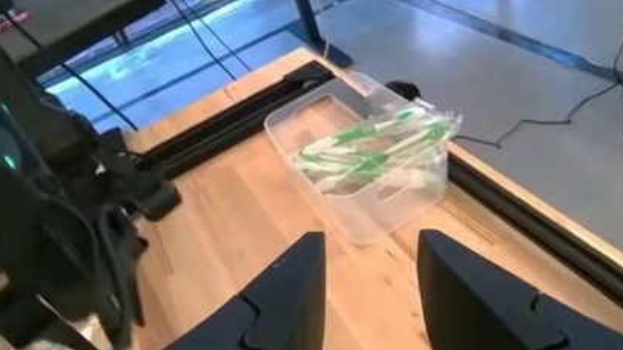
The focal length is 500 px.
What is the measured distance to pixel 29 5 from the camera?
1145 mm

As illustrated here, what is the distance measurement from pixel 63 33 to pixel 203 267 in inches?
24.68

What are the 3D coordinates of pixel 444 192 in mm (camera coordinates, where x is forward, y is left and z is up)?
(523, -142, -19)

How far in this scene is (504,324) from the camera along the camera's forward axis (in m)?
0.06

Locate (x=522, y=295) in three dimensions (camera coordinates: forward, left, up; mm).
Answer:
(72, -31, -18)

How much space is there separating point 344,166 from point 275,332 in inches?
19.68

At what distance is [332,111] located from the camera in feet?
2.30

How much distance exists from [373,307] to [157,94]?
110.01 inches

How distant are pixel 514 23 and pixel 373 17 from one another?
843mm

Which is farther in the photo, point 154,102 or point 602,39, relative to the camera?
point 154,102

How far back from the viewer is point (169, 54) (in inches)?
133.58

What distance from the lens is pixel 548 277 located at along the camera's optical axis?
420mm

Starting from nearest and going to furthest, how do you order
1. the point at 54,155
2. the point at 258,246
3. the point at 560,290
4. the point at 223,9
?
1. the point at 560,290
2. the point at 258,246
3. the point at 54,155
4. the point at 223,9

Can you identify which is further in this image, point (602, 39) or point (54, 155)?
point (602, 39)

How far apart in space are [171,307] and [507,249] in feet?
1.12

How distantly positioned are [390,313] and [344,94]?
348 millimetres

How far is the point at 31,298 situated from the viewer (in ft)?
1.02

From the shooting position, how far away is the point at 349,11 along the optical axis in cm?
307.7

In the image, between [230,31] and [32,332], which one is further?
[230,31]

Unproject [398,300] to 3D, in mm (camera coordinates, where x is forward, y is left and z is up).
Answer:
(450, -79, -113)

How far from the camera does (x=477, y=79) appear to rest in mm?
2140

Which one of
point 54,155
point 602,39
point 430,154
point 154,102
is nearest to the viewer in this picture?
point 430,154

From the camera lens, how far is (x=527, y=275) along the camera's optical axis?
42.7 centimetres
